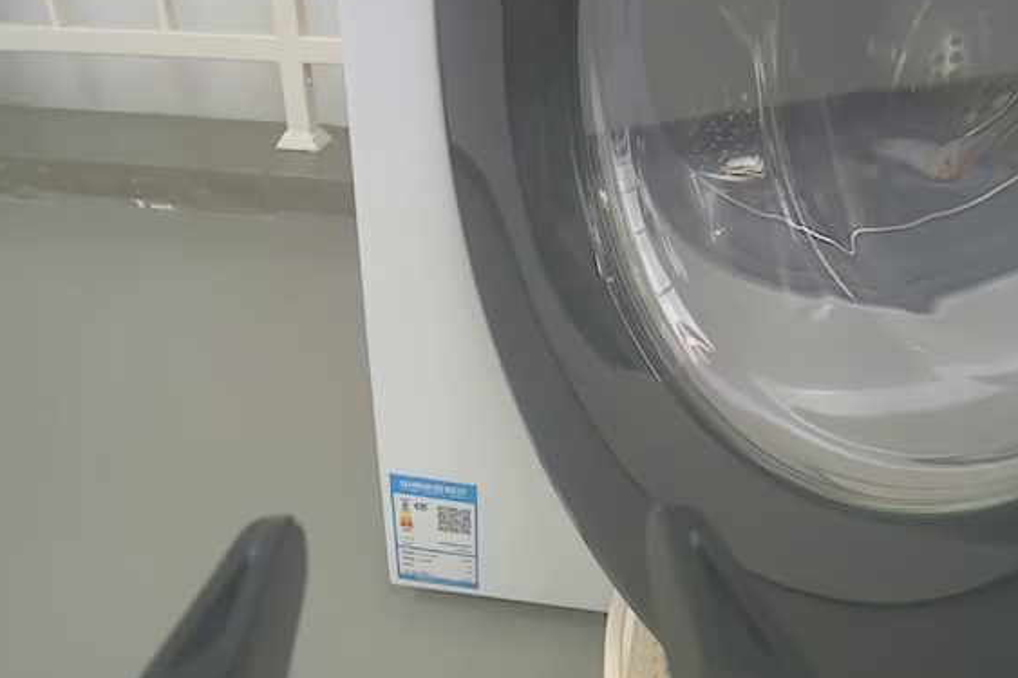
**gripper aperture needed for the blue label near column 434, row 532? Tell me briefly.**
67 mm or so.

**What's the distance to the white railing near column 29, row 35 from the camera position? Tell me briefly.**
Roughly 1274 mm from the viewpoint.

**What is the depth value of the blue label near column 434, row 532? Tell me briefly.**
Looks like 657 mm.

